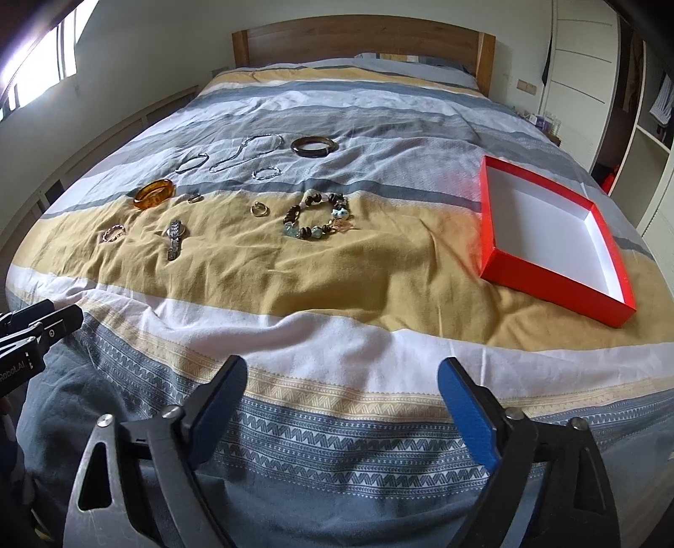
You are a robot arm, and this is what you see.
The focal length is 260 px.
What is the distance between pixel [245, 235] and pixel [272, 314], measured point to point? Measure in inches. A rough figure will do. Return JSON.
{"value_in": 4}
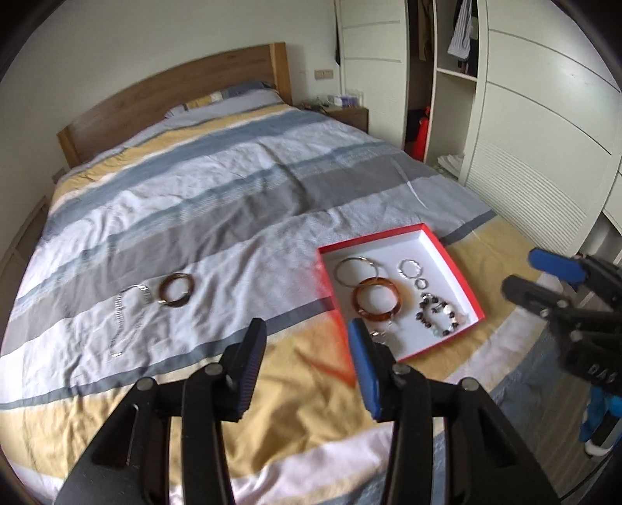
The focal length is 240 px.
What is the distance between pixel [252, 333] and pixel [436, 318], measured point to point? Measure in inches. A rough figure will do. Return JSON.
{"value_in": 12}
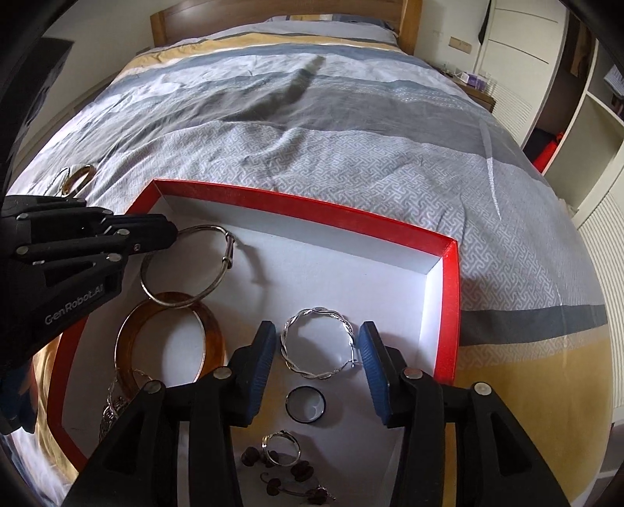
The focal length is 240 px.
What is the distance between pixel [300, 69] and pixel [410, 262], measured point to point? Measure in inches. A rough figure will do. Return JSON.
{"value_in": 17}
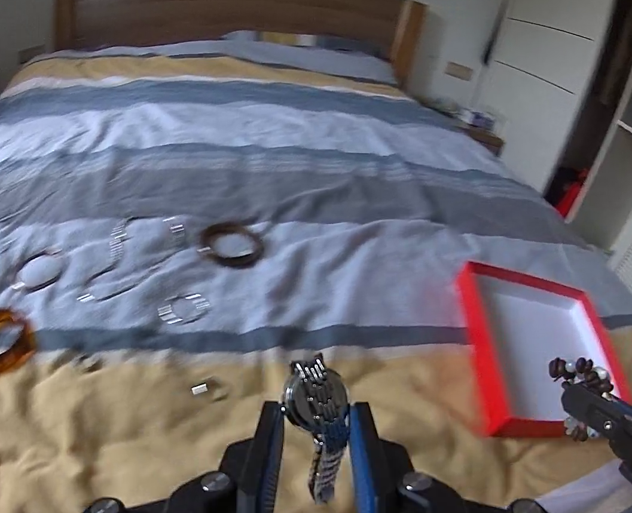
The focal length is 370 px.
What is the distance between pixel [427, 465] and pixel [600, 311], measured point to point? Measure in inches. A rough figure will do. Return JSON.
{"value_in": 16}
